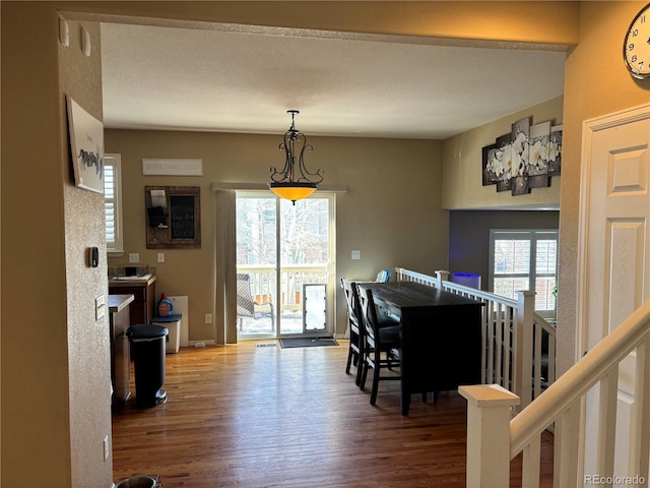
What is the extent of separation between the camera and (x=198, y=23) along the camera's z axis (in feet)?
6.64

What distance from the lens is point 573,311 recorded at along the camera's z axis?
2.42 meters

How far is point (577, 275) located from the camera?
2.37 metres

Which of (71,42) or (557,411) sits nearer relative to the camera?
(557,411)

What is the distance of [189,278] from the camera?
592cm

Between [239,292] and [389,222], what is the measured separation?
7.18 feet

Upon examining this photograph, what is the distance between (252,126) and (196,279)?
199 cm

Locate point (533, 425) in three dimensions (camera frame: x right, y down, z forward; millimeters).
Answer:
(587, 510, 1343)

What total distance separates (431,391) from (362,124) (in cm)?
302

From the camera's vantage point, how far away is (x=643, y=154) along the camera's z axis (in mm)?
1978

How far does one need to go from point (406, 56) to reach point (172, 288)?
407 cm

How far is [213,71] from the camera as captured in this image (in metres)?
3.46

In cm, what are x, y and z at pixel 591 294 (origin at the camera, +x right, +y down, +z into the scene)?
(127, 24, 227)

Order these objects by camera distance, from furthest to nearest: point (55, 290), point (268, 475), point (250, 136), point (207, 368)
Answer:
point (250, 136), point (207, 368), point (268, 475), point (55, 290)

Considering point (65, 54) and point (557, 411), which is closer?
point (557, 411)

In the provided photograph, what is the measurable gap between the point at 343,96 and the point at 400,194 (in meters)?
2.51

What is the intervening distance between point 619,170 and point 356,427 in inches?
97.9

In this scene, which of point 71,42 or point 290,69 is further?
point 290,69

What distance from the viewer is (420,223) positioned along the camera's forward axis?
650cm

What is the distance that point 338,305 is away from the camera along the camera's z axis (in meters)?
6.33

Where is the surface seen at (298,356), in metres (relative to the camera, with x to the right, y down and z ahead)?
(-0.31, 1.28, 5.46)

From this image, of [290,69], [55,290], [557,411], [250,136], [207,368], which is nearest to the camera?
[557,411]

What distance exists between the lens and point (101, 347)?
2.45 meters
